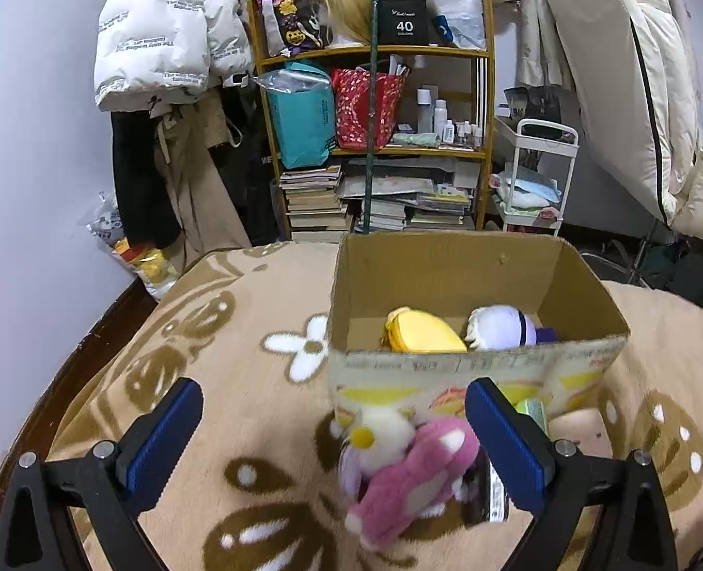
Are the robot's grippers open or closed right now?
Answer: The two blue-padded jaws are wide apart, so the gripper is open.
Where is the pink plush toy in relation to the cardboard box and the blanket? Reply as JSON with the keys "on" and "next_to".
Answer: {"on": "blanket", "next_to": "cardboard box"}
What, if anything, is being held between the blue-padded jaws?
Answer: Nothing is being held
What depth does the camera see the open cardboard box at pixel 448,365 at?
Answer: 191mm
